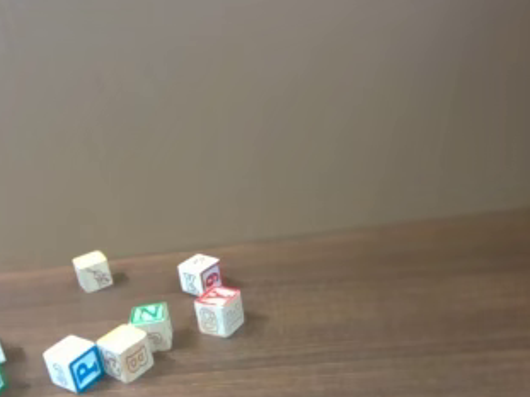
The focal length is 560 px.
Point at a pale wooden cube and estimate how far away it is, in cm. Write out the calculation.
Position in the image: (218, 304)
Edges: (216, 286), (222, 336)
Span in the image = √((222 - 216)² + (336 - 286)²) = 50 px
Actual span ≈ 4.2 cm
Depth = focal length · actual span / span in the image = 560 · 4.2 / 50 = 47.0 cm
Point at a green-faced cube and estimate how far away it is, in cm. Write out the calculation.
Position in the image: (150, 319)
Edges: (148, 305), (154, 351)
Span in the image = √((154 - 148)² + (351 - 305)²) = 46 px
Actual span ≈ 3.8 cm
Depth = focal length · actual span / span in the image = 560 · 3.8 / 46 = 46.3 cm
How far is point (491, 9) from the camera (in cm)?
53.0
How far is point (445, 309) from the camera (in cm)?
45.8
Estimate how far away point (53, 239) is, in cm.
64.9
